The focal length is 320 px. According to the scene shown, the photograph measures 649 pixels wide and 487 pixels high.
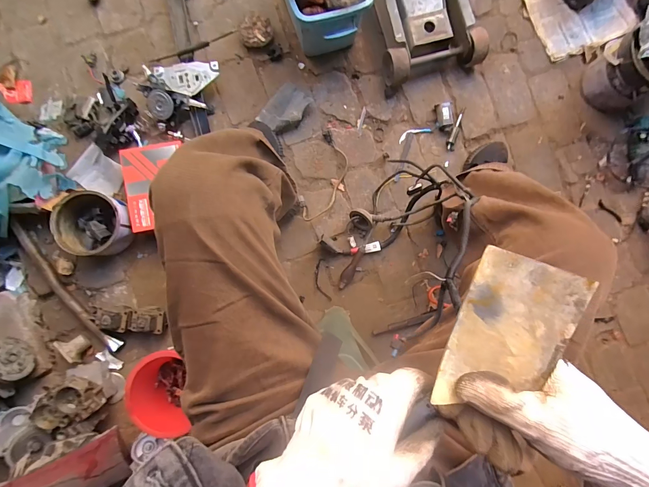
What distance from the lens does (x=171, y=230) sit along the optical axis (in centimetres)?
36.9

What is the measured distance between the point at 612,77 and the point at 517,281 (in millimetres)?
909

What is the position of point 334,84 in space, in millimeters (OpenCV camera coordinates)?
(26, -433, 879)

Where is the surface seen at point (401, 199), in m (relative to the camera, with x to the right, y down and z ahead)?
(0.206, -0.119, 0.870)

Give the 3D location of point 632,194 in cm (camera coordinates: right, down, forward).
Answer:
(82.3, -13.1, 86.4)

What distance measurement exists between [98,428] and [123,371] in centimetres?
12.8

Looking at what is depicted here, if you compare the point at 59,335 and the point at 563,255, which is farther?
the point at 59,335

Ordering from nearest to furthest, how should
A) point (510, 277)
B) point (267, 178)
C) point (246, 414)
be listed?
point (510, 277)
point (246, 414)
point (267, 178)

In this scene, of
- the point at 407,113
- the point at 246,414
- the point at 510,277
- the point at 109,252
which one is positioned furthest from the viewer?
the point at 407,113

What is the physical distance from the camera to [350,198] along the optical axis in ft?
2.848

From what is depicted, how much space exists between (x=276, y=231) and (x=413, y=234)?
487 mm

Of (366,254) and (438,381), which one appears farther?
(366,254)

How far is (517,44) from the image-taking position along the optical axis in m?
0.877

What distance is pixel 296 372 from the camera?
403 millimetres

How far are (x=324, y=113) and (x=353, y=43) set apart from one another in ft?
0.677

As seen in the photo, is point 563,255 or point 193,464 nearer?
point 193,464

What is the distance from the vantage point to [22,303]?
81.2 cm

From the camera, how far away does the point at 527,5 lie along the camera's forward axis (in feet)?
2.892

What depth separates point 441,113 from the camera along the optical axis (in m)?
0.854

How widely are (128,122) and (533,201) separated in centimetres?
94.8

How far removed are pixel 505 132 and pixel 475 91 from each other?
137mm

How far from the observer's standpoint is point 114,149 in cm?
84.2

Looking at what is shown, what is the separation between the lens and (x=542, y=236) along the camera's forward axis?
1.393 feet
